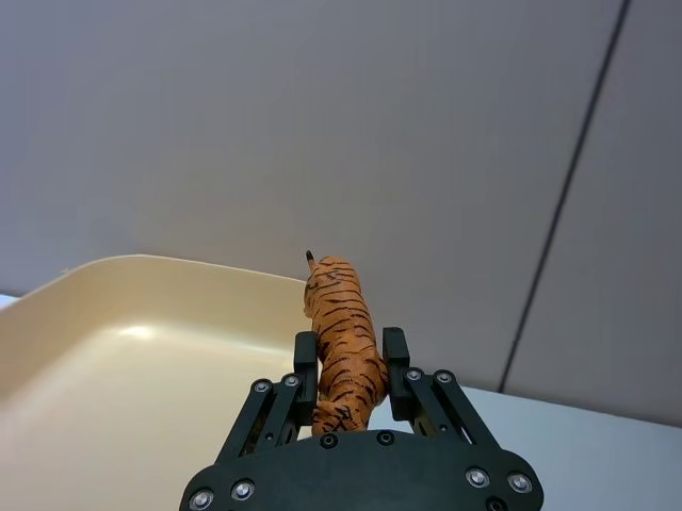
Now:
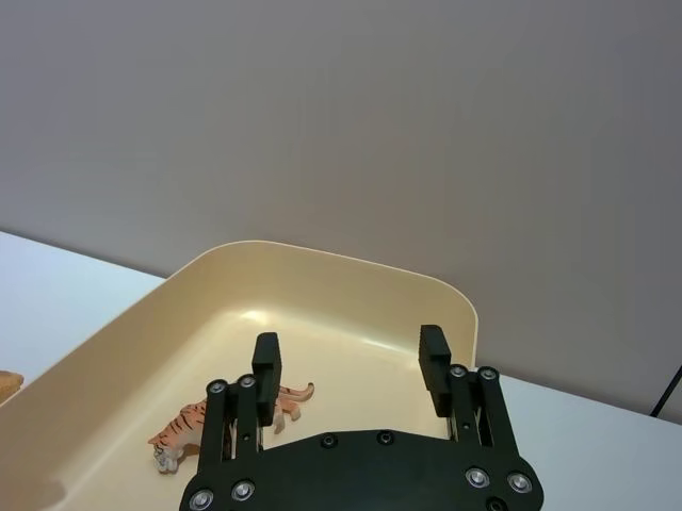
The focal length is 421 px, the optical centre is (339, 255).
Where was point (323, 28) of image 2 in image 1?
[201, 58]
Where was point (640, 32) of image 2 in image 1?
[441, 77]
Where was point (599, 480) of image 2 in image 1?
hidden
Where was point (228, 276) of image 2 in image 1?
[111, 289]
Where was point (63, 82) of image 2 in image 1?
out of view
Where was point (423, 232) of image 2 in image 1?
[297, 239]
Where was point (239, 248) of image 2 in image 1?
[123, 261]
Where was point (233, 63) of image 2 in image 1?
[119, 84]
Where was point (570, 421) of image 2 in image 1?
hidden
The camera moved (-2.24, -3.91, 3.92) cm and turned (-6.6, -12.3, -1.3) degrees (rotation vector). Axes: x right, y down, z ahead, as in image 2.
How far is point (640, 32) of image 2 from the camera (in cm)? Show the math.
Same point in image 1: (441, 77)
Lens distortion: small
Without the rotation = (441, 77) rotated by (6.6, 12.3, 1.3) degrees = (559, 2)
Disparity in x = 559 - 640 = -81 px
Pixels from centre = 559 - 339 = 220 px
Depth = (focal length · move right - pixels from centre · move ahead) / disparity = (421 · (-2.24) - 220 · 3.92) / (-81) = (-943.04 - 862.4) / (-81) = -1805.44 / (-81) = 22.3 cm
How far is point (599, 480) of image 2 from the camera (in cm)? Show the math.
Same point in image 1: hidden, so can't triangulate
Depth by eye ≈ 29.2 cm
